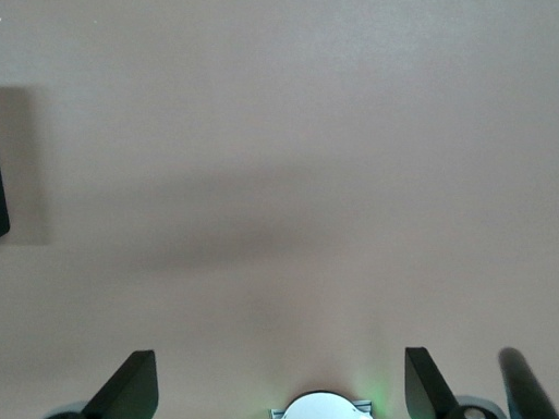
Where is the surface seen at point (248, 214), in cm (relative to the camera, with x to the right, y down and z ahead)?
(-4.7, 0.8, 67.4)

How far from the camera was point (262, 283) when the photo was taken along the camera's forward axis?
706 mm

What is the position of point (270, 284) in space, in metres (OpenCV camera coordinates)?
(-0.013, 0.125, 0.706)

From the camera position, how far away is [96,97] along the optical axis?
0.641 metres

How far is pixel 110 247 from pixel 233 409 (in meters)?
0.368

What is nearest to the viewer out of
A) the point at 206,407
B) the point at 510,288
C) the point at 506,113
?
the point at 506,113

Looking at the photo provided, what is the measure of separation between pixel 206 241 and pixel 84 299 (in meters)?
0.243

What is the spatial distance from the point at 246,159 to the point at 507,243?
43.5cm

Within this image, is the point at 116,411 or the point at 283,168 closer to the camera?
the point at 116,411

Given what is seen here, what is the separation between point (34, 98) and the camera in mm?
649

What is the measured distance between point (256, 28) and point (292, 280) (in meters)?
0.392

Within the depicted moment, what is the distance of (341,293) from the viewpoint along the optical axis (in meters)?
0.700

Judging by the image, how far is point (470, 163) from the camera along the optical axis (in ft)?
2.039

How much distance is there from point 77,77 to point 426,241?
586 millimetres

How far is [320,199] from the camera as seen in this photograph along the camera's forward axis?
2.158 ft

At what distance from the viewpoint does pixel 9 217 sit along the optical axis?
2.299 ft

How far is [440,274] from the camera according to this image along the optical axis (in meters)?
0.676

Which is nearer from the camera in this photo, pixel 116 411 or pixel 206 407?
pixel 116 411

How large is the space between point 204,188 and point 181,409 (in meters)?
0.424

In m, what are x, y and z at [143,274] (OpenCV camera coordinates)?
(-0.225, 0.108, 0.718)

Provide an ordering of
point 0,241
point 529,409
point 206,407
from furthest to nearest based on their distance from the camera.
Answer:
point 206,407, point 0,241, point 529,409

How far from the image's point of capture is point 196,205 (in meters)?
0.677

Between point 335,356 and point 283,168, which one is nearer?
point 283,168
